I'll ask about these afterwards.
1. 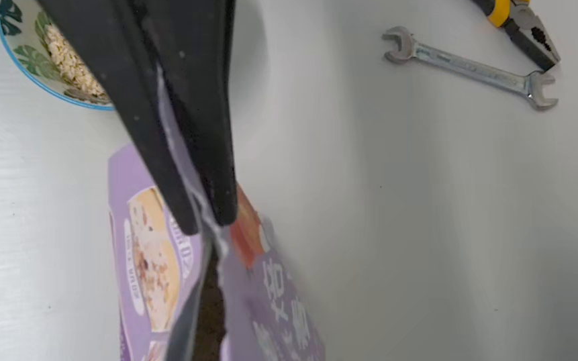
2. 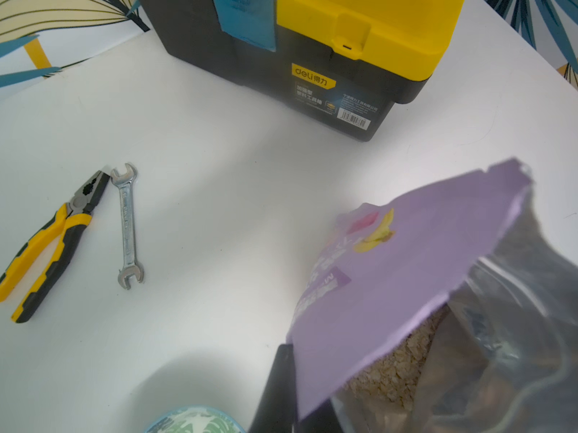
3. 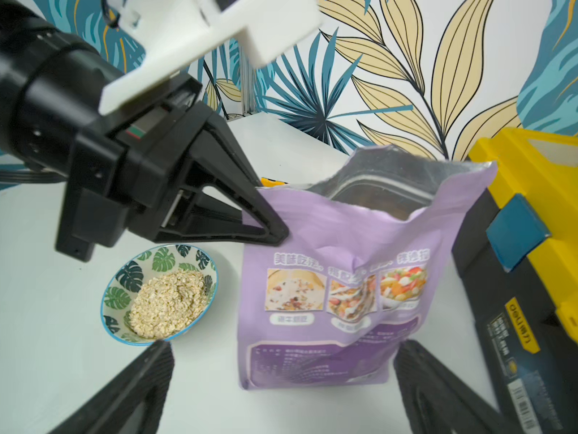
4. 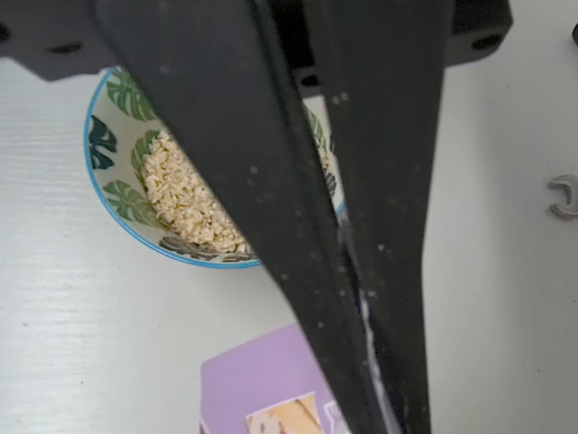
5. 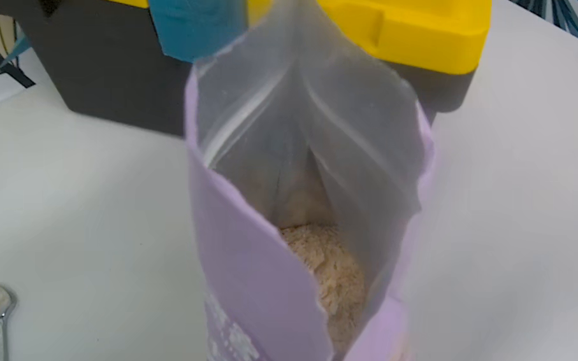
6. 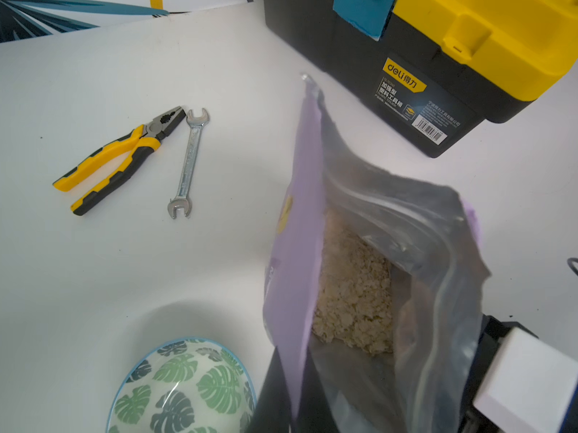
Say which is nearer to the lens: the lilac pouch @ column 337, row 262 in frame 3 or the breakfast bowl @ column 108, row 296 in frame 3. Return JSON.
{"result": "lilac pouch"}
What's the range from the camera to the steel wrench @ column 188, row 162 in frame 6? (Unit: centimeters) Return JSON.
{"result_cm": 32.0}
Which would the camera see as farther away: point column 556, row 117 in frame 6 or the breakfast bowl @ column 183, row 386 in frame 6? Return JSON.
{"result": "point column 556, row 117 in frame 6"}
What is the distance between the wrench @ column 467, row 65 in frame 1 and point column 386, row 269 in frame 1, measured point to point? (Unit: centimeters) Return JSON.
{"result_cm": 16.7}
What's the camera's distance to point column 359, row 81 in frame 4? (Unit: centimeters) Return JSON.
{"result_cm": 7.9}
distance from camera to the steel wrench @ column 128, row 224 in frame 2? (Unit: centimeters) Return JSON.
{"result_cm": 30.6}
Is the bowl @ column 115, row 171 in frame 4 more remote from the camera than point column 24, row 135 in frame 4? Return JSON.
{"result": false}
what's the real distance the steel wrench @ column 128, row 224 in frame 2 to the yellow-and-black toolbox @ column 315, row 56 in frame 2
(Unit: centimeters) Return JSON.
{"result_cm": 28.4}
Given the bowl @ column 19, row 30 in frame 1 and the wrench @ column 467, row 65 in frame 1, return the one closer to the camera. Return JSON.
{"result": "bowl"}
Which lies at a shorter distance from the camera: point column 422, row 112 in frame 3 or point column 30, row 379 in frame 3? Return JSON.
{"result": "point column 30, row 379 in frame 3"}
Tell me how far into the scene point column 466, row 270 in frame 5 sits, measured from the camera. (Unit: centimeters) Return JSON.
{"result_cm": 32.9}
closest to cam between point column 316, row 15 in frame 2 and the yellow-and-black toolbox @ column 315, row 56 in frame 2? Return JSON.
{"result": "point column 316, row 15 in frame 2"}
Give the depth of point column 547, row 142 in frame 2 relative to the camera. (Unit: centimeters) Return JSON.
{"result_cm": 34.8}
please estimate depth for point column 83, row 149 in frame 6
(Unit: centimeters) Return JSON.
{"result_cm": 32.2}
